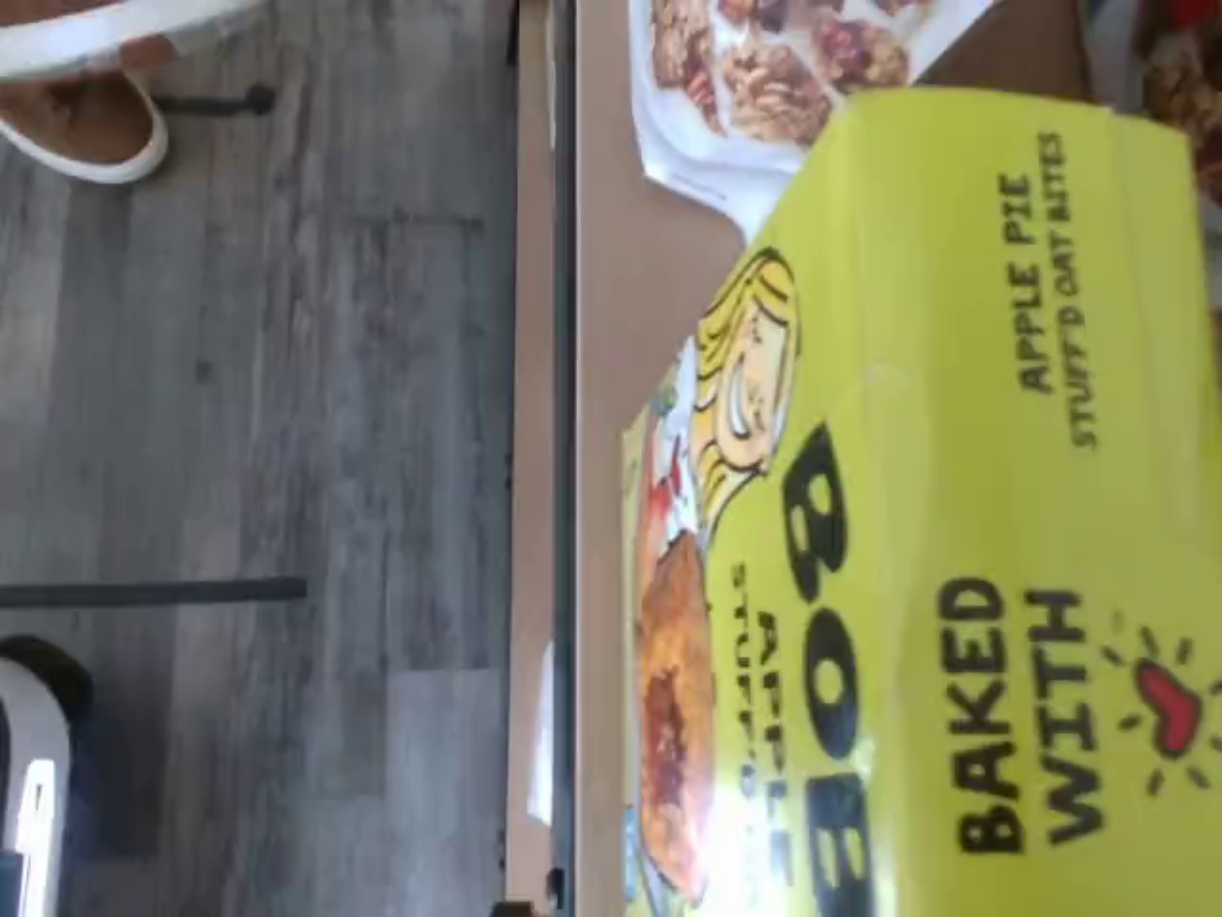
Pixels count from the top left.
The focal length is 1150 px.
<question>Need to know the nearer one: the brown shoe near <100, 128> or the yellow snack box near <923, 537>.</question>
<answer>The yellow snack box.</answer>
